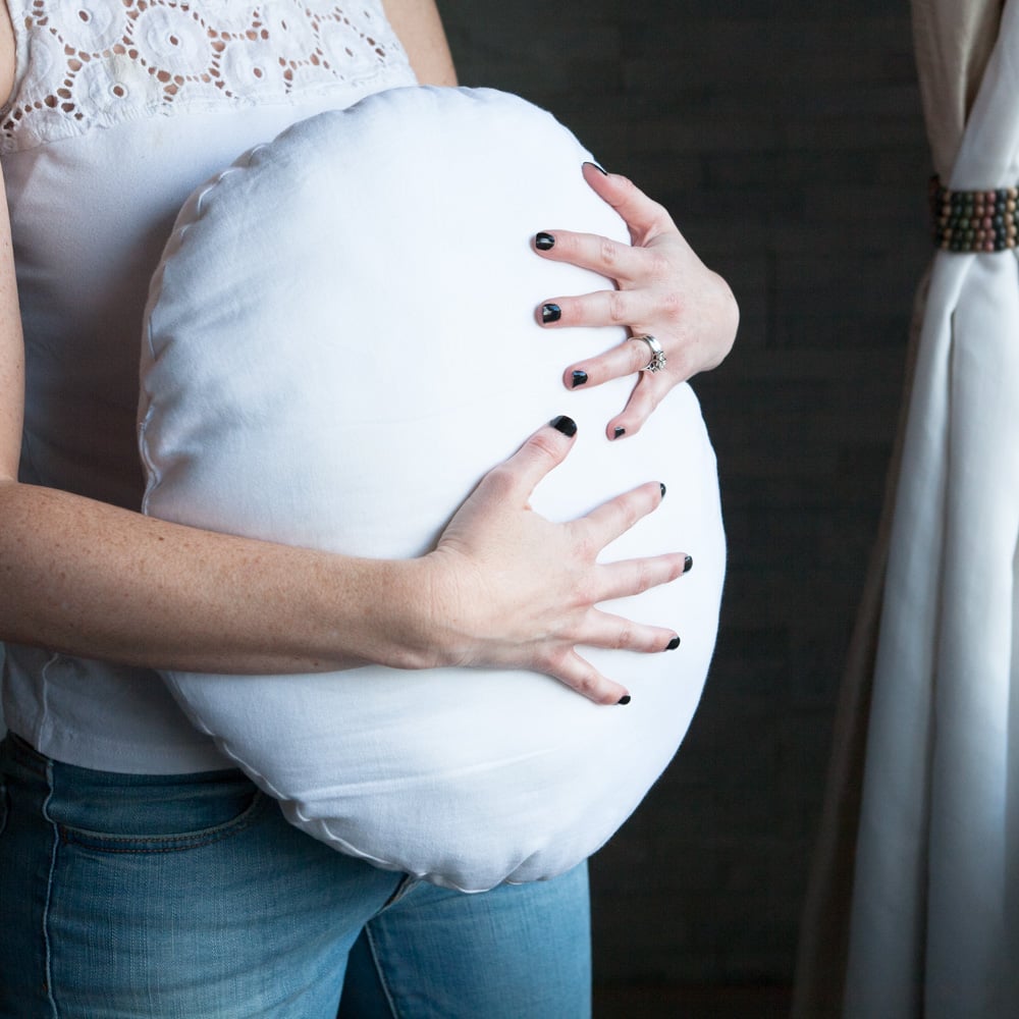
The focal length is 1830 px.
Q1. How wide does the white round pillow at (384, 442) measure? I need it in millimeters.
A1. My estimate is 480 mm.

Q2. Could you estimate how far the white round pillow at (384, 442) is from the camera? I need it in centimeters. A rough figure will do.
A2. 110 cm from the camera.

